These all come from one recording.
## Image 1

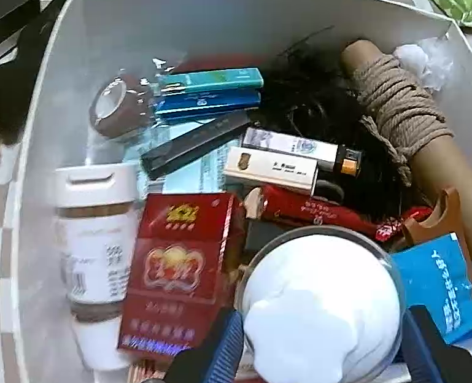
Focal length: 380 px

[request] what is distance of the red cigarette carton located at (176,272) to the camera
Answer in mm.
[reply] about 186 mm
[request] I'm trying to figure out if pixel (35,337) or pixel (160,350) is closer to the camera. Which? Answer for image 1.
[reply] pixel (35,337)
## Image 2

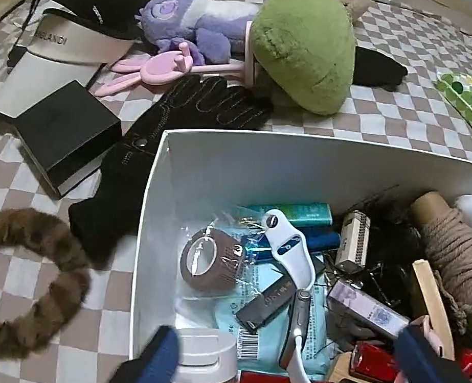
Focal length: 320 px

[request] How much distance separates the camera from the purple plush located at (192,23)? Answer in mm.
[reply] about 421 mm
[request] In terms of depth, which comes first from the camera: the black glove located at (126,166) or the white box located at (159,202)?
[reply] the white box
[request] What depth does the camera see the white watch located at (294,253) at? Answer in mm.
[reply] about 229 mm
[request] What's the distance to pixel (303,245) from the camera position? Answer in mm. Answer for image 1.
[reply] about 116 mm
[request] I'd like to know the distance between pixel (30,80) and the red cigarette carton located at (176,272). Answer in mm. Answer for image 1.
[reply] about 214 mm
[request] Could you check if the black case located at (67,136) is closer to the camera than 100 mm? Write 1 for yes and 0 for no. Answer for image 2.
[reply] 0
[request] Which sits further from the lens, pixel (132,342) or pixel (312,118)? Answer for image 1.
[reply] pixel (312,118)
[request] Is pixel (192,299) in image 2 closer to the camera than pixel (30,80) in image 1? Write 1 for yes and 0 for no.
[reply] 1
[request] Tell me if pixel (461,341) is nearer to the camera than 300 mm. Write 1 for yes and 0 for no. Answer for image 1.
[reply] 1
